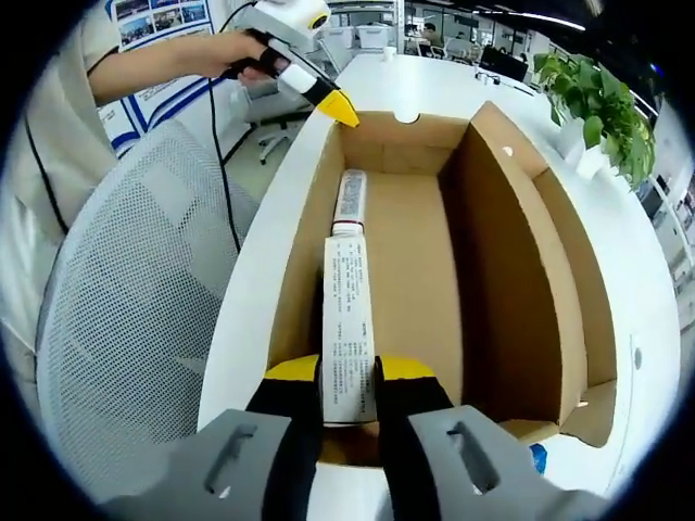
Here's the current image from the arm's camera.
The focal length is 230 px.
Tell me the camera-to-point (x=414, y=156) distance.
approx. 25.2 cm
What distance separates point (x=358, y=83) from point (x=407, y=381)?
approx. 74.6 cm
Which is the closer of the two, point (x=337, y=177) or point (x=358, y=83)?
point (x=337, y=177)
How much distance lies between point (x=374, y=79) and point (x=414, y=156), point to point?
approx. 54.7 cm
